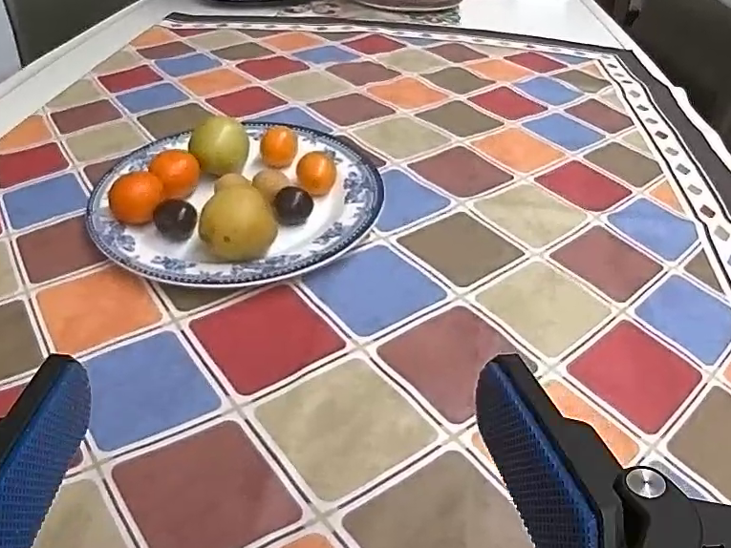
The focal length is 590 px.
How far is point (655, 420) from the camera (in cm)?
25.2
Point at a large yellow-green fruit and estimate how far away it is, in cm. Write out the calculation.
Position in the image: (239, 226)
Edge pixels: (219, 190), (253, 259)
Size in the image = sqrt((253 - 219)**2 + (259 - 190)**2) = 77 px
Physical size ~ 4.8 cm
Depth = focal length * physical size / size in the image = 590 * 4.8 / 77 = 36.8 cm
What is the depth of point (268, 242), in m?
0.37
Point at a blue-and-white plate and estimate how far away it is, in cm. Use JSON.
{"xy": [340, 218], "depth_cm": 40.8}
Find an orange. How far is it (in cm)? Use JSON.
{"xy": [133, 192], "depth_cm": 40.1}
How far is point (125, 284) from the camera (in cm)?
36.7
